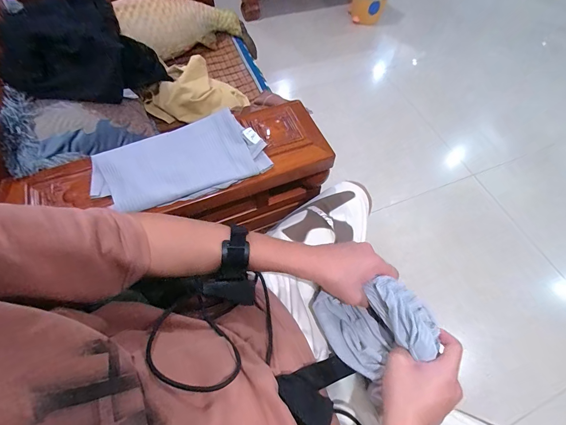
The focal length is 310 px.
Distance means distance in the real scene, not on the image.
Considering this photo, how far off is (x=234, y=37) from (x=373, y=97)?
0.876m

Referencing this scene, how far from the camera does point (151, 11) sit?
903mm

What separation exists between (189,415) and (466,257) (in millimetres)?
1188

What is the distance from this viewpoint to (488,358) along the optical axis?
3.197 feet

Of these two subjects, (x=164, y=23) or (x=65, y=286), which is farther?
(x=164, y=23)

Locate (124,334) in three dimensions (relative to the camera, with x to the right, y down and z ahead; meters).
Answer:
(-0.180, 0.139, 0.349)

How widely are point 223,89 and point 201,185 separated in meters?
0.448

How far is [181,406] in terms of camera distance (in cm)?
29.9

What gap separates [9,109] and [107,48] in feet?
0.854

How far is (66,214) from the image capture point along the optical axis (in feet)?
0.984

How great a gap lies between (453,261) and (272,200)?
86.9cm

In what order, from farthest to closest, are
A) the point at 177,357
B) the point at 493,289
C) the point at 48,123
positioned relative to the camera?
1. the point at 493,289
2. the point at 48,123
3. the point at 177,357

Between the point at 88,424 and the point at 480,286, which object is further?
the point at 480,286

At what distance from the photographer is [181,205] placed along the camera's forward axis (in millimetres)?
520

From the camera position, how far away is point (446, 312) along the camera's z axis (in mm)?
1067

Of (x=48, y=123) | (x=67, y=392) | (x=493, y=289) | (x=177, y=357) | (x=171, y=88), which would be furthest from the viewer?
(x=493, y=289)

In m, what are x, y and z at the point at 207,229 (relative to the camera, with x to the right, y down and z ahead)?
(-0.099, 0.022, 0.400)

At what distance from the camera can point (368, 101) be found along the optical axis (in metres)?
1.642

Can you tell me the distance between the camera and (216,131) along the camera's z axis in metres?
0.564

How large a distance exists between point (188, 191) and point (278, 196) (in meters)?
0.221

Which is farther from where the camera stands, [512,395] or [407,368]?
[512,395]

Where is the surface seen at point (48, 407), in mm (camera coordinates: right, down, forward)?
(-159, 132, 209)

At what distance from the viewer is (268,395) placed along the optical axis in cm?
33.7
